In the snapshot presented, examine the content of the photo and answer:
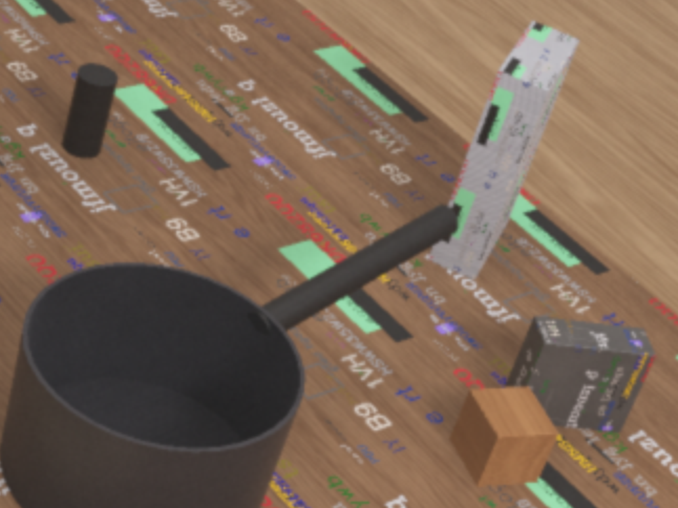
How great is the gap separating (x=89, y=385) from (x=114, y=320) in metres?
0.049

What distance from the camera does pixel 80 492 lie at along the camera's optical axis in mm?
1092

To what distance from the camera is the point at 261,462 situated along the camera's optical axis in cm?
111.2

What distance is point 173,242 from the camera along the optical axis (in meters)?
1.386

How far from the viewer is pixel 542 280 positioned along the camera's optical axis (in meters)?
1.477

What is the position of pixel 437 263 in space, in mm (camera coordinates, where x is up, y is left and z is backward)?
(-7, -74, -1454)

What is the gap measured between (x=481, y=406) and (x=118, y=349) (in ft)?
0.781

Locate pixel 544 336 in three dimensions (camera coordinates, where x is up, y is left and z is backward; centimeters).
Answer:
(-5.5, -13.7, -128.9)

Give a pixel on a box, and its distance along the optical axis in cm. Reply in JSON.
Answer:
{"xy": [582, 370], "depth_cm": 130.5}

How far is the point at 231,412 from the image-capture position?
4.038 feet

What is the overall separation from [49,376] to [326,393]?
0.640ft

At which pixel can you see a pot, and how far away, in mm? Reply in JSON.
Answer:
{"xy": [171, 391], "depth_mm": 1247}

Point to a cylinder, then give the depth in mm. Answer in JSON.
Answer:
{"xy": [89, 110], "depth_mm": 1415}

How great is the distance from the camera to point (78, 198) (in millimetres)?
1398

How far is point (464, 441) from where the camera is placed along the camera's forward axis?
127.2 centimetres

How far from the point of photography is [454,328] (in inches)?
54.91
